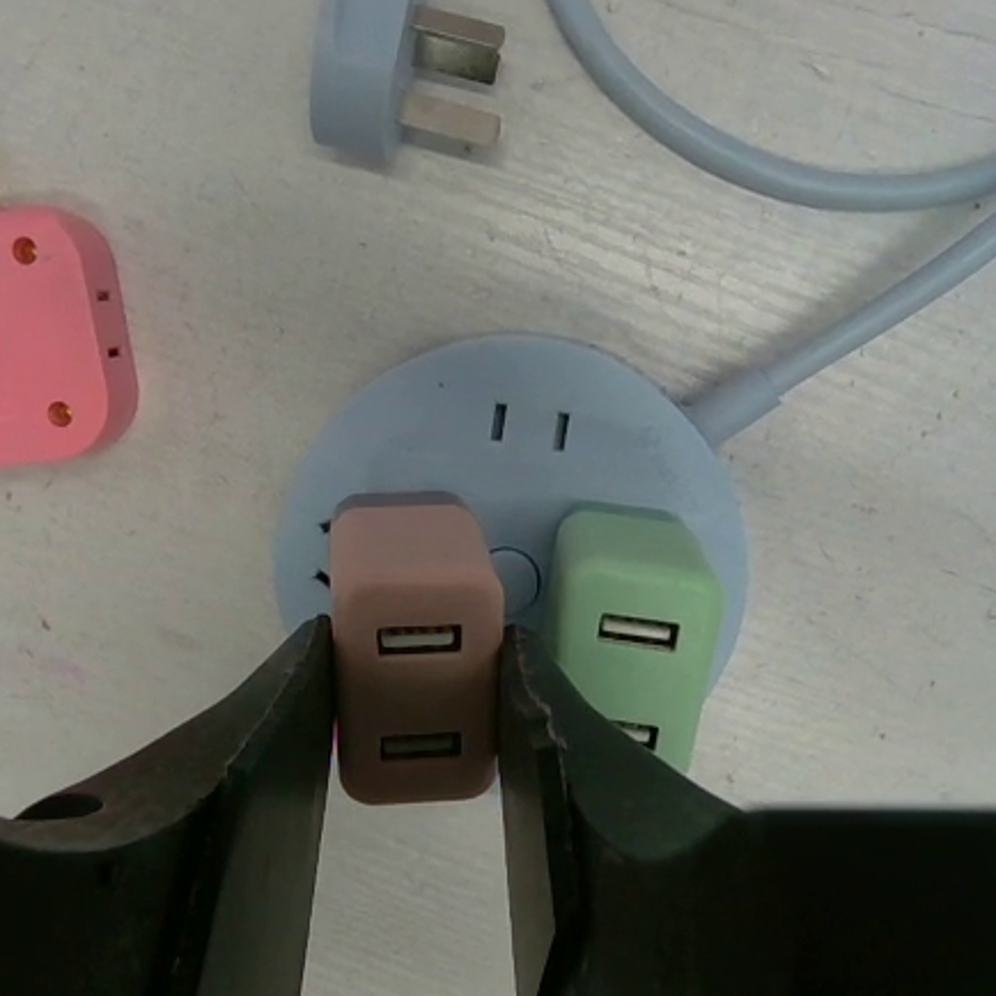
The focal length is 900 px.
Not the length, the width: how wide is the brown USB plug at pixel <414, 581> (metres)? About 0.024 m
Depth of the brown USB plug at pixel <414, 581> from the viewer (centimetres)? About 13.0 cm
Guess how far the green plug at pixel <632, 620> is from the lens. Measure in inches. About 5.8 in
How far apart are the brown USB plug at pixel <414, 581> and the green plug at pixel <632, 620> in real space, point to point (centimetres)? About 3.9 cm
